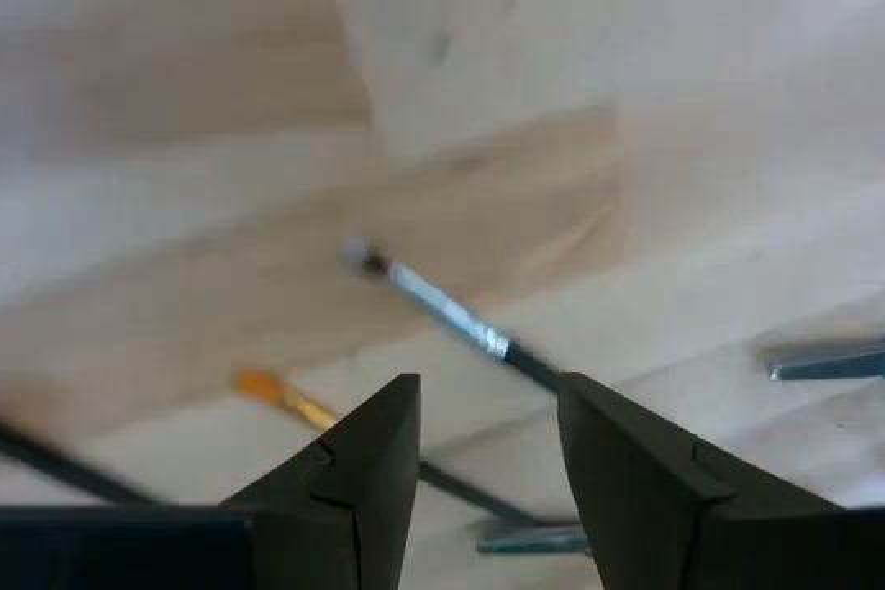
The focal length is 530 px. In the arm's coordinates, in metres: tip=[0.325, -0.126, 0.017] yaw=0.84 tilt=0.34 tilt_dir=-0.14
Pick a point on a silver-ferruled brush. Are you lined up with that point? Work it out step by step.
Silver-ferruled brush: pixel (444, 312)
Spot straight below the gripper: (462, 306)
Error right in the picture ≈ -0.004 m
Error up in the picture ≈ -0.001 m
Picture right, in the arm's axes = (cos(yaw), sin(yaw)) = (cos(0.84), sin(0.84)) = (0.667, 0.745)
Picture up, in the arm's axes = (-sin(yaw), cos(yaw)) = (-0.745, 0.667)
Move = error right * picture right + error up * picture up = -0.004 * (0.667, 0.745) + (-0.001) * (-0.745, 0.667) = (-0.002, -0.004) m
Target = tip + move = (0.325, -0.126) + (-0.002, -0.004) = (0.323, -0.130) m
Length of the move = sqrt((-0.002)^2 + (-0.004)^2) = 0.004 m
Lined up (within 0.02 m)? 0.004 < 0.02, so yes
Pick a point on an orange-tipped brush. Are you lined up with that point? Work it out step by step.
Orange-tipped brush: pixel (284, 394)
Spot straight below the gripper: (462, 306)
Error right in the picture ≈ -0.047 m
Error up in the picture ≈ -0.022 m
Picture right, in the arm's axes = (cos(yaw), sin(yaw)) = (cos(0.84), sin(0.84)) = (0.667, 0.745)
Picture up, in the arm's axes = (-sin(yaw), cos(yaw)) = (-0.745, 0.667)
Move = error right * picture right + error up * picture up = -0.047 * (0.667, 0.745) + (-0.022) * (-0.745, 0.667) = (-0.015, -0.050) m
Target = tip + move = (0.325, -0.126) + (-0.015, -0.050) = (0.310, -0.176) m
Length of the move = sqrt((-0.015)^2 + (-0.050)^2) = 0.052 m
Lined up (within 0.02 m)? 0.052 >= 0.02, so no
